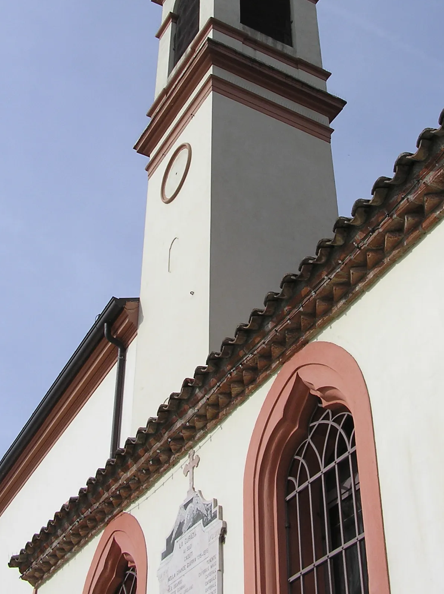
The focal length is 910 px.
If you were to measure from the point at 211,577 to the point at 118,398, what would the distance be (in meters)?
5.43

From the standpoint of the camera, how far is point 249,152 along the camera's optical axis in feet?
36.6

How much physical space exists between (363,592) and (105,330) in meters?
7.44

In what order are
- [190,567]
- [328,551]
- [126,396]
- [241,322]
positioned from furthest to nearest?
[126,396]
[241,322]
[190,567]
[328,551]

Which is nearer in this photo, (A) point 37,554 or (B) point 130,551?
(B) point 130,551

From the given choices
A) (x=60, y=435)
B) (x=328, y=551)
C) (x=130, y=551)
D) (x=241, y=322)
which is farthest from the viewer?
(x=60, y=435)

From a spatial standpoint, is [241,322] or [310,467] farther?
[241,322]

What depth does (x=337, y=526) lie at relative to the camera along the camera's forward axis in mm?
5815

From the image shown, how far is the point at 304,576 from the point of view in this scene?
5832 millimetres

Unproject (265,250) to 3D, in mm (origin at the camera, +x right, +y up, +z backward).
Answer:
(496, 535, -10303)

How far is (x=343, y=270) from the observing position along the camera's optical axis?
577 cm

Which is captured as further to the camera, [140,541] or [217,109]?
[217,109]

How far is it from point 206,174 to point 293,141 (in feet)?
5.29

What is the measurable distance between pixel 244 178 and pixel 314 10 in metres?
4.34

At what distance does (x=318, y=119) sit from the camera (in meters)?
12.2

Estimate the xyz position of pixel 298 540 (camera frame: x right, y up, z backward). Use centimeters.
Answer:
(50, -159, -602)

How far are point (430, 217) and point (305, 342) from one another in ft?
4.80

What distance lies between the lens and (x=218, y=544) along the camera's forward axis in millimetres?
6551

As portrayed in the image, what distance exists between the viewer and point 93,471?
39.1 ft

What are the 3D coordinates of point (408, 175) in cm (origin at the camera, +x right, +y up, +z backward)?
(108, 70, -521)

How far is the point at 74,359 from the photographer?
522 inches

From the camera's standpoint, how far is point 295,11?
44.4ft

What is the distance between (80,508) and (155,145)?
5727 millimetres
